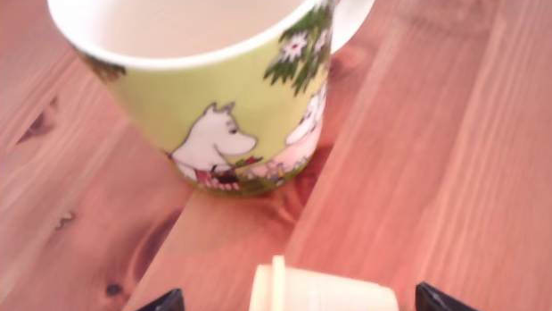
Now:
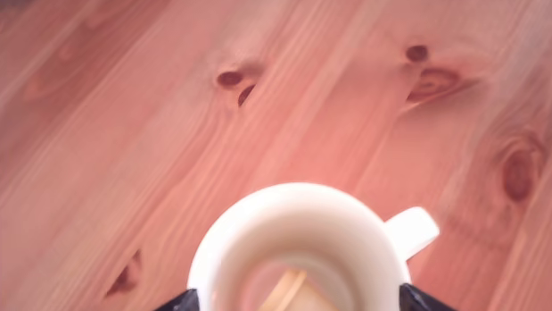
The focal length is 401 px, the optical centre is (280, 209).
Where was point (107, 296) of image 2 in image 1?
[19, 142]
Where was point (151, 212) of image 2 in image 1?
[71, 60]
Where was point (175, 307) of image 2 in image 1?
on the gripper
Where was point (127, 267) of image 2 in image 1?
[43, 113]
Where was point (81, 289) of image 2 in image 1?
out of view
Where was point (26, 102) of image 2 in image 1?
out of view
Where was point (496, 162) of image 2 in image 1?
out of view
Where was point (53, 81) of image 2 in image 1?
out of view
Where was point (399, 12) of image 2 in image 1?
out of view
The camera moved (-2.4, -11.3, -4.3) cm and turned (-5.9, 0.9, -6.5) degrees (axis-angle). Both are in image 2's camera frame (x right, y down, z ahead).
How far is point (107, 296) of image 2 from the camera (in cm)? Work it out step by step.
In image 1: (19, 142)
Lens distortion: small
Corrected for the turn = (19, 142) rotated by (5.9, -0.9, 6.5) degrees = (15, 67)
Disparity in y = 67 - 296 = -229 px
Pixels from centre = 67 - 209 = -142 px
Depth = (focal length * move down - pixels from centre * move ahead) / disparity = (401 * (-11.3) - (-142) * (-4.3)) / (-229) = (-4531.3 - 610.6) / (-229) = -5141.9 / (-229) = 22.5 cm
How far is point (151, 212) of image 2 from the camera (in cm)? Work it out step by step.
In image 1: (71, 60)
Lens distortion: small
Corrected for the turn = (71, 60) rotated by (5.9, -0.9, 6.5) degrees = (74, -15)
Disparity in y = -15 - 212 = -227 px
Pixels from centre = -15 - 209 = -224 px
Depth = (focal length * move down - pixels from centre * move ahead) / disparity = (401 * (-11.3) - (-224) * (-4.3)) / (-227) = (-4531.3 - 963.2) / (-227) = -5494.5 / (-227) = 24.2 cm
